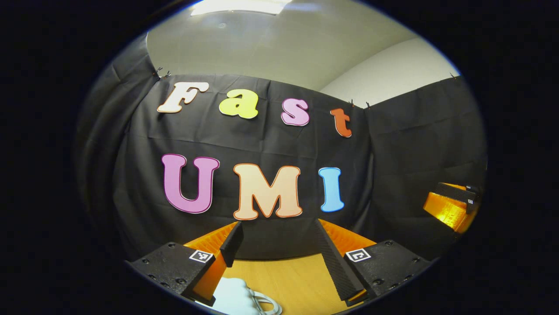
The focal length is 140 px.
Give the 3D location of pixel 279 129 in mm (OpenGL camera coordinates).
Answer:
(5, 192, -759)

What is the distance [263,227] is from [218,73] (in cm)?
115.7

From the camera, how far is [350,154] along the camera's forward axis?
861 millimetres

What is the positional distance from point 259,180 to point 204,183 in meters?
0.257

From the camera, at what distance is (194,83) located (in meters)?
0.688

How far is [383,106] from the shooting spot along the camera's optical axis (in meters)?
0.926

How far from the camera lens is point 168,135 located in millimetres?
560

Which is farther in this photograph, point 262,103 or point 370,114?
point 370,114

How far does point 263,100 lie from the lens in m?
0.774

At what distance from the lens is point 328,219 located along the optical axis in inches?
28.16

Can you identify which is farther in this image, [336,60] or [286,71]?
[286,71]

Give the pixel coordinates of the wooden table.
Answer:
(297, 280)

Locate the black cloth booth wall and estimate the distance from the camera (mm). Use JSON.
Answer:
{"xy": [262, 144], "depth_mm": 712}

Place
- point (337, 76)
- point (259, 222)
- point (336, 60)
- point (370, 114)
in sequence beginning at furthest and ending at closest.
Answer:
point (337, 76) > point (336, 60) > point (370, 114) > point (259, 222)

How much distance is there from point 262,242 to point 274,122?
29.41 inches

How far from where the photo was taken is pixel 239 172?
62.3cm

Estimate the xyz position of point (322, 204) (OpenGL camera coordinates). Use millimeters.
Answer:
(247, -289, -725)

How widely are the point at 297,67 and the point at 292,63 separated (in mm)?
112

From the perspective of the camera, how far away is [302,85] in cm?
203.2
